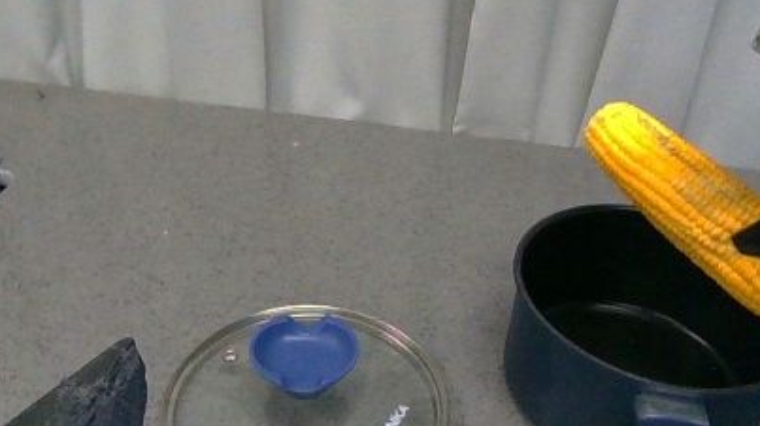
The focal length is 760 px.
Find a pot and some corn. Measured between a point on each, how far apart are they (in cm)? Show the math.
Pot: at (642, 389), depth ≈ 37.7 cm
Corn: at (683, 191), depth ≈ 38.6 cm
Difference in the image plane ≈ 10.3 cm
Depth difference = 38.6 - 37.7 = 0.9 cm
Total distance = sqrt(difference in the image plane^2 + depth difference^2) = sqrt(10.3^2 + 0.9^2) = 10.3 cm
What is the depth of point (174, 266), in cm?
56.1
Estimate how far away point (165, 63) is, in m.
0.777
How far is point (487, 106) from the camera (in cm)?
74.3
